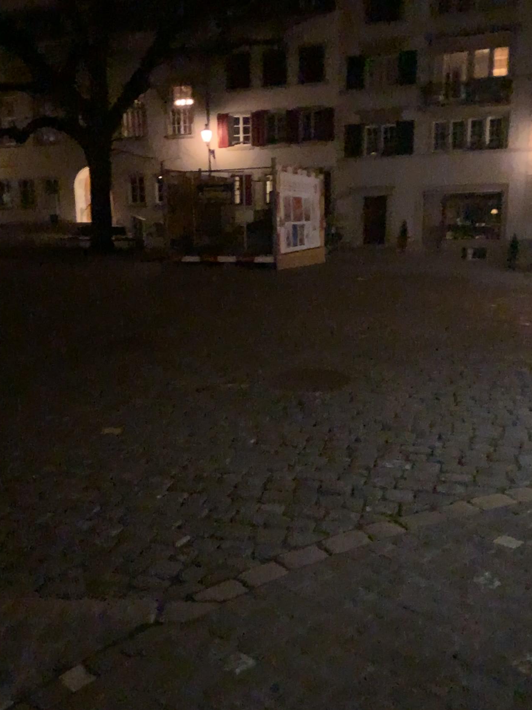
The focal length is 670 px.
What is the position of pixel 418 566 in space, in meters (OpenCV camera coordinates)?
(0.62, 0.85, 2.70)

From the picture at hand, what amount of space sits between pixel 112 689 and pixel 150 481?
165 cm

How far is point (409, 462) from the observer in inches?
150

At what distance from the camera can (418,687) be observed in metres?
2.01

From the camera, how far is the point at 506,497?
10.8ft

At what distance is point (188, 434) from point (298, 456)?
0.81 metres

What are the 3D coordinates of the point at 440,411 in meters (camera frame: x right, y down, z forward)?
(1.22, 0.40, 4.69)

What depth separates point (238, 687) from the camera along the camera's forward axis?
202 cm

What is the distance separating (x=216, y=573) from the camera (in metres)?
2.72

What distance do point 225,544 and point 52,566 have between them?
2.43ft

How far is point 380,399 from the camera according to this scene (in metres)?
5.00

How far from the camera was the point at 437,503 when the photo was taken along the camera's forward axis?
10.7 ft

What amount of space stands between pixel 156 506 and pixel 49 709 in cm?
141

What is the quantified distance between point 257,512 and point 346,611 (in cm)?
92

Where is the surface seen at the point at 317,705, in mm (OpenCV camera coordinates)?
(150, 1022, 1942)

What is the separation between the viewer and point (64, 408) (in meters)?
4.89

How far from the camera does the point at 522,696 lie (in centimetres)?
196

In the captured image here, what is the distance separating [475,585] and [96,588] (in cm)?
146
